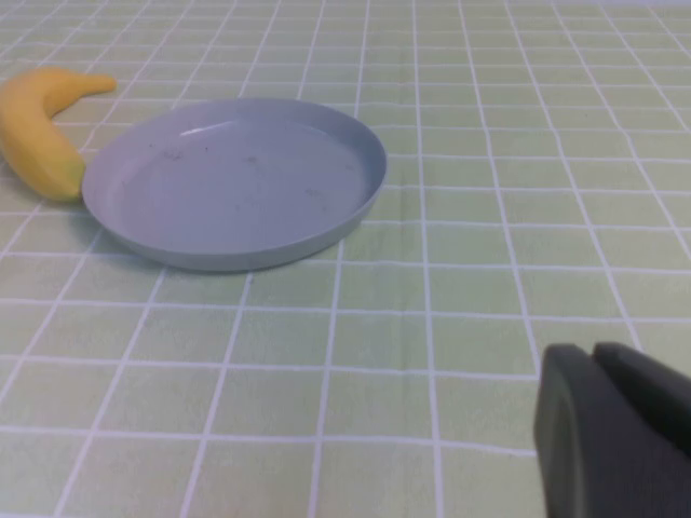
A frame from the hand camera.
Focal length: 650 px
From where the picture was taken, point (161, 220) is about 39.7 cm away.
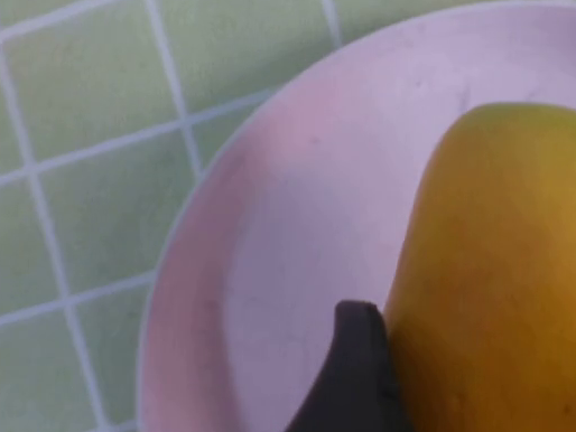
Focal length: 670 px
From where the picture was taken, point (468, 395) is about 9.3 cm away.
